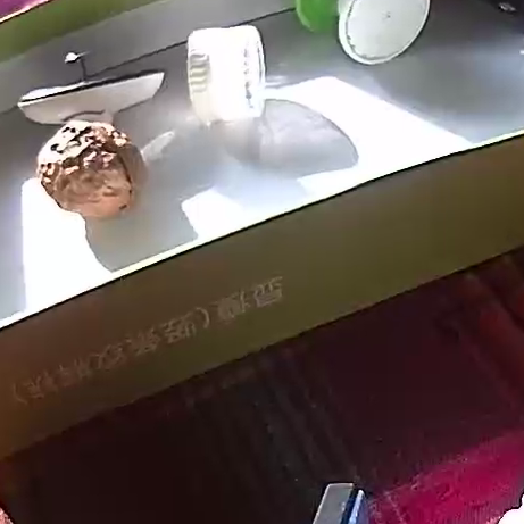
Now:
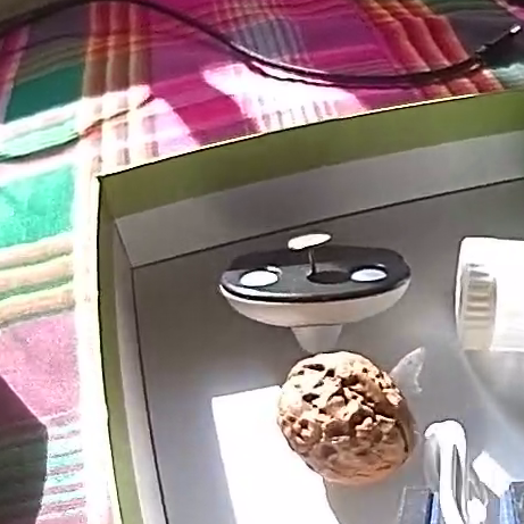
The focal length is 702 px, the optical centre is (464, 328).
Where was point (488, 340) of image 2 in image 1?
[209, 102]
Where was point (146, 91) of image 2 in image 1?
out of view
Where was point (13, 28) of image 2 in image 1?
out of view
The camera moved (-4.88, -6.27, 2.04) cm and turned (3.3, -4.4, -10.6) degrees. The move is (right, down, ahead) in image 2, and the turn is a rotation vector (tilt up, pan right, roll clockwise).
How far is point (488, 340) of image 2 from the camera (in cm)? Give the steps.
In image 1: (209, 102)
Lens distortion: too large to triangulate
Depth ≈ 16.7 cm
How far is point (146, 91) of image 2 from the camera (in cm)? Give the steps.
In image 1: out of view, so can't triangulate
Depth ≈ 24.3 cm
